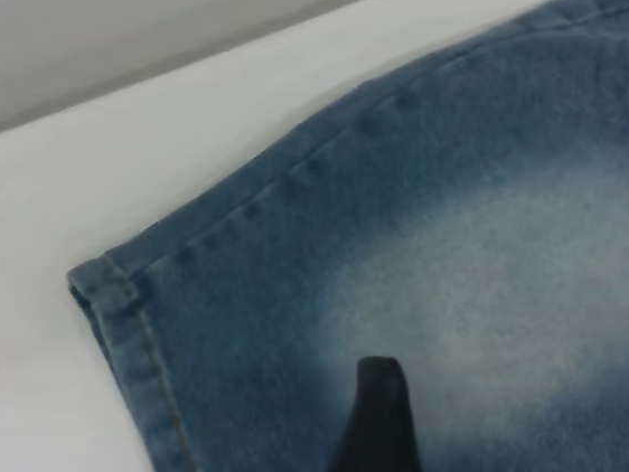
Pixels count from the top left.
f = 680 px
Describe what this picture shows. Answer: A piece of faded denim with stitched edges lies on a pale, flat surface, with a dark, blurry gripper tip at the bottom of the view.
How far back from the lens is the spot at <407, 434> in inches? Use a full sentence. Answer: The camera is separated from the spot at <407, 434> by 4in.
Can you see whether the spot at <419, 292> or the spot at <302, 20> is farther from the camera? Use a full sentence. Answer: For the spot at <419, 292> versus the spot at <302, 20>, the deeper object is the spot at <302, 20>.
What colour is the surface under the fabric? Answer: White or pale grey
